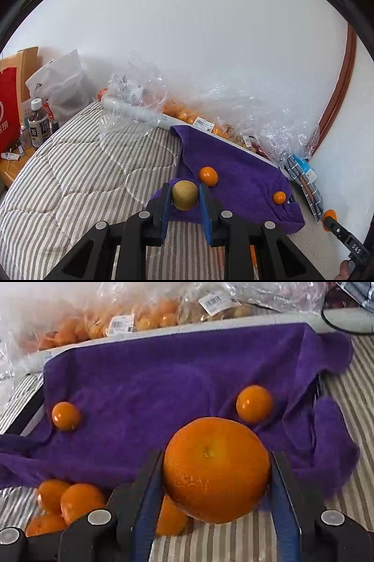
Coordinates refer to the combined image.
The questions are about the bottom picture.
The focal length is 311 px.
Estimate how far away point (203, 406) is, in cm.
30.2
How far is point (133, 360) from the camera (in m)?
0.389
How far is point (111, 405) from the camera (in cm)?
33.9
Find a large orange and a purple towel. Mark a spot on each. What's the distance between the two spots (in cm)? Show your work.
Large orange: at (216, 469), depth ≈ 10.1 cm
Purple towel: at (170, 389), depth ≈ 33.9 cm
Difference across the image ≈ 5.4 cm
Depth difference = 33.9 − 10.1 = 23.8 cm
Distance = √(difference across the image² + depth difference²) = √(5.4² + 23.8²) = 24.4 cm
